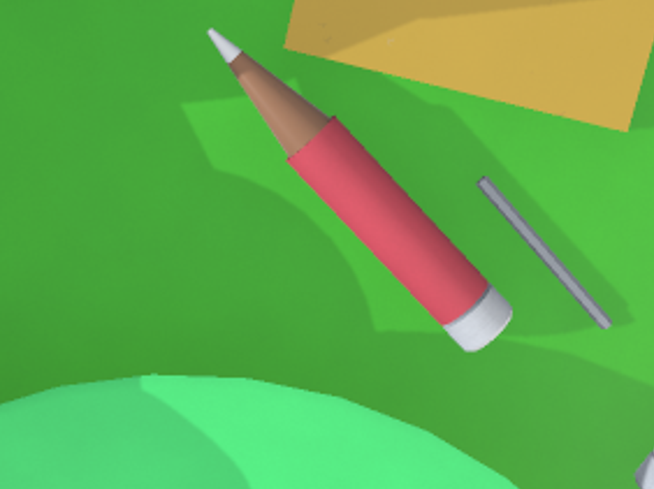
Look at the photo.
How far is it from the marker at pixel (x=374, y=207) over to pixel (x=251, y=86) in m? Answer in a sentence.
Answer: The Euclidean distance from the marker at pixel (x=374, y=207) to pixel (x=251, y=86) measures 0.04 metres.
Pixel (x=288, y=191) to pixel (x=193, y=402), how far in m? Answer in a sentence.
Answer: The real-world distance between pixel (x=288, y=191) and pixel (x=193, y=402) is approximately 0.05 metres.
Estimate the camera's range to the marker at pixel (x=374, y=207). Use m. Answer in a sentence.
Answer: Along the camera's viewing axis, the marker at pixel (x=374, y=207) is 0.29 metres out.
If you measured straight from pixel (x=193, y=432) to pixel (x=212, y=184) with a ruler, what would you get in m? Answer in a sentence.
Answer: The direct distance between pixel (x=193, y=432) and pixel (x=212, y=184) works out to 0.06 metres.
